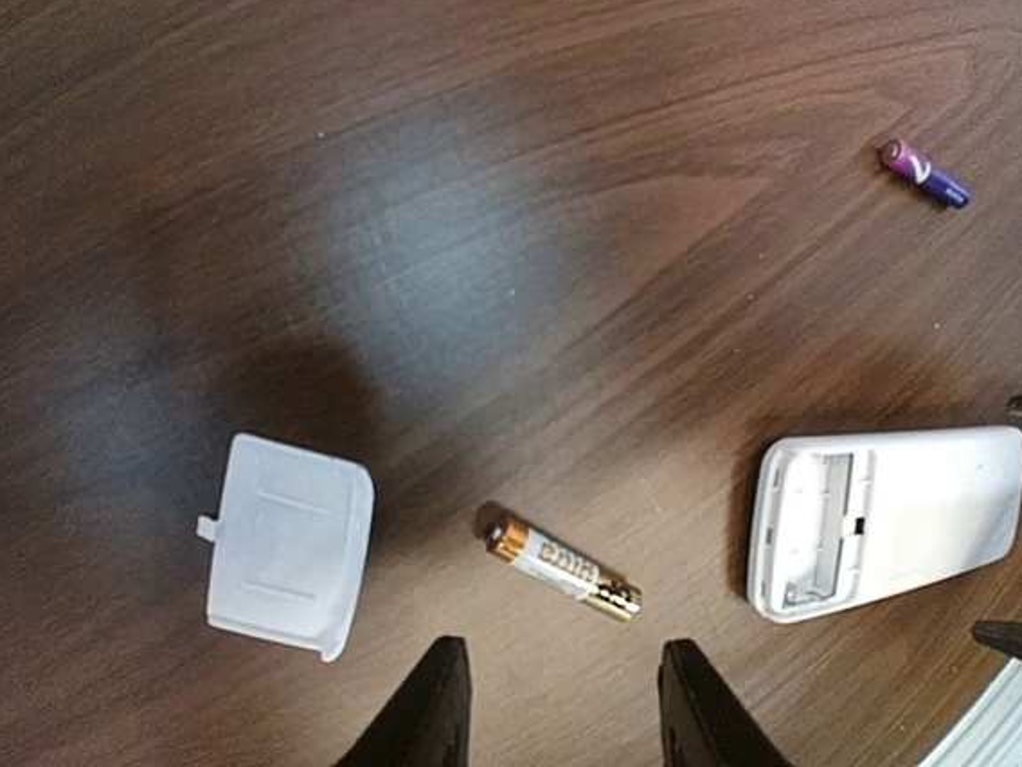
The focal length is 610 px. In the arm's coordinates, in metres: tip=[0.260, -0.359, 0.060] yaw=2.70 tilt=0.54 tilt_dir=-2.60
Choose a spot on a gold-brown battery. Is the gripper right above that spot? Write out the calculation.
Gold-brown battery: at (513, 541)
Going straight down, the gripper lands at: (497, 568)
Offset right in the image ~ 0.002 m
Offset up in the image ~ 0.010 m
Image right, in the arm's axes = (cos(yaw), sin(yaw)) = (cos(2.70), sin(2.70)) = (-0.904, 0.427)
Image up, in the arm's axes = (-sin(yaw), cos(yaw)) = (-0.427, -0.904)
Move = offset right * image right + offset up * image up = 0.002 * (-0.904, 0.427) + 0.010 * (-0.427, -0.904) = (-0.006, -0.008) m
Target = tip + move = (0.260, -0.359) + (-0.006, -0.008) = (0.254, -0.367) m
Length of the move = sqrt((-0.006)**2 + (-0.008)**2) = 0.010 m
Lined up (within 0.02 m)? 0.010 < 0.02, so yes
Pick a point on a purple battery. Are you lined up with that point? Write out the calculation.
Purple battery: at (900, 159)
Going straight down, the gripper lands at: (497, 568)
Offset right in the image ~ 0.132 m
Offset up in the image ~ 0.120 m
Image right, in the arm's axes = (cos(yaw), sin(yaw)) = (cos(2.70), sin(2.70)) = (-0.904, 0.427)
Image up, in the arm's axes = (-sin(yaw), cos(yaw)) = (-0.427, -0.904)
Move = offset right * image right + offset up * image up = 0.132 * (-0.904, 0.427) + 0.120 * (-0.427, -0.904) = (-0.171, -0.052) m
Target = tip + move = (0.260, -0.359) + (-0.171, -0.052) = (0.089, -0.411) m
Length of the move = sqrt((-0.171)**2 + (-0.052)**2) = 0.179 m
Lined up (within 0.02 m)? 0.179 >= 0.02, so no
